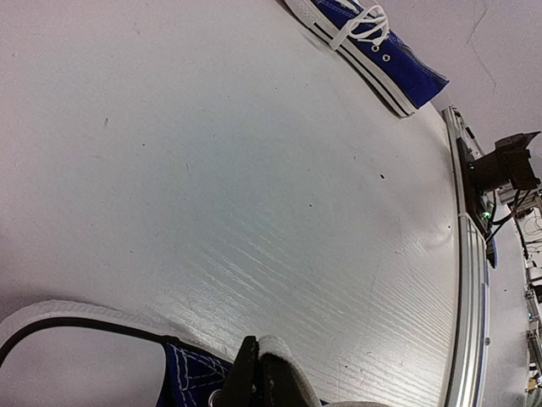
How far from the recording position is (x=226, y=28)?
0.218m

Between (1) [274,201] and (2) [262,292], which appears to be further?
(1) [274,201]

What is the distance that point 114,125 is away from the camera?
0.135 m

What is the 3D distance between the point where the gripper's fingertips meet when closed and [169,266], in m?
0.059

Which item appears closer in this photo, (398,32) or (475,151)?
(398,32)

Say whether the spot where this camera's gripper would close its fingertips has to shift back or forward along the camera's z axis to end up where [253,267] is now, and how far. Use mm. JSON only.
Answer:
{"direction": "forward", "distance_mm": 58}

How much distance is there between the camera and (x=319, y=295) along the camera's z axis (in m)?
0.169

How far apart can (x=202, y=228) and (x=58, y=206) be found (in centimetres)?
7.2

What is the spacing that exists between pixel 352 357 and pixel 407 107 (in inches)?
11.74

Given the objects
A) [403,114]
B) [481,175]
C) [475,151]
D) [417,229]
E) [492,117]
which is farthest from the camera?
[475,151]

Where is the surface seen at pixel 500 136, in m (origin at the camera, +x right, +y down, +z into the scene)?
(0.551, -0.142, 0.505)

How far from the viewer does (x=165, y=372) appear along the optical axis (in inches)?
2.90

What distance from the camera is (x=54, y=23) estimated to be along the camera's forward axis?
0.427 ft

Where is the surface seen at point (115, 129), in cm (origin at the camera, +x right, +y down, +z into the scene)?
(-7.8, -3.6, 13.5)

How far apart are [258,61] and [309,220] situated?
138 mm

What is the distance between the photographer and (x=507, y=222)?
0.569 meters

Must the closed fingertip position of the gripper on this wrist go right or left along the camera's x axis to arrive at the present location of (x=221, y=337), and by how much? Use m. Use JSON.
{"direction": "left", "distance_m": 0.021}

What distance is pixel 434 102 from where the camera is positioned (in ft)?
1.721

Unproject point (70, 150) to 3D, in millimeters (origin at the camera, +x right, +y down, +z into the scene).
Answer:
(-94, -23, 118)

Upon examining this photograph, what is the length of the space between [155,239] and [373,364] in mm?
167

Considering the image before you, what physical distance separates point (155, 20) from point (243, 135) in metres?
0.114

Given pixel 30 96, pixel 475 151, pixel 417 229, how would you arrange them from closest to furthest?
pixel 30 96 → pixel 417 229 → pixel 475 151

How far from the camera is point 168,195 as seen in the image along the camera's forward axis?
0.140 m

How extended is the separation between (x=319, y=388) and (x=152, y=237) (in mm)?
128

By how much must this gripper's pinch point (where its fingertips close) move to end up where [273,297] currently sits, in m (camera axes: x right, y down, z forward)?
(0.005, 0.002, 0.057)

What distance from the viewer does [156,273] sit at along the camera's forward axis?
4.82 inches
